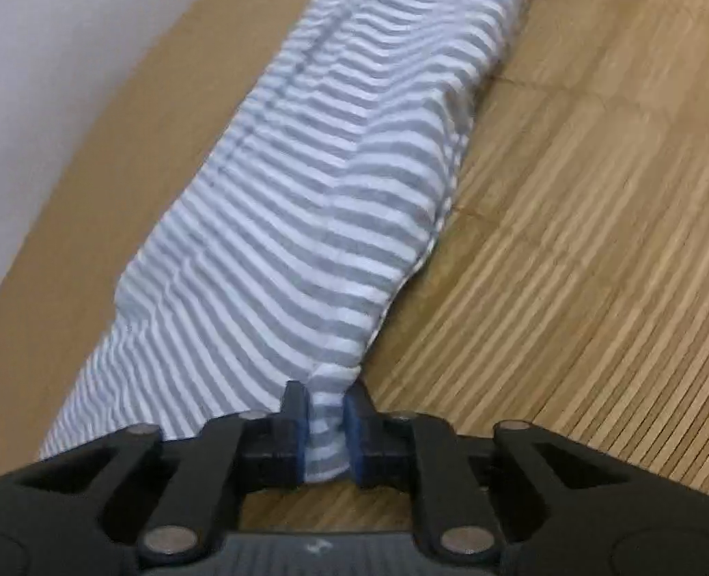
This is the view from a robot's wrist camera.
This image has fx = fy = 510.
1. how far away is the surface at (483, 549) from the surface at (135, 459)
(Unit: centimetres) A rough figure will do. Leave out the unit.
6
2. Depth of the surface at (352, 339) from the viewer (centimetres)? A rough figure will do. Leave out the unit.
15
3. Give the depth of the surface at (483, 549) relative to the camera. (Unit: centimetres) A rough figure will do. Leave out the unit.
6
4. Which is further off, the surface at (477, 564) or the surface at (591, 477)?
surface at (591, 477)
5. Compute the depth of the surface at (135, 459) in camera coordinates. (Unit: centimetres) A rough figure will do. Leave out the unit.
8
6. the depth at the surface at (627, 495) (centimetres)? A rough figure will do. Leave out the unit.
7
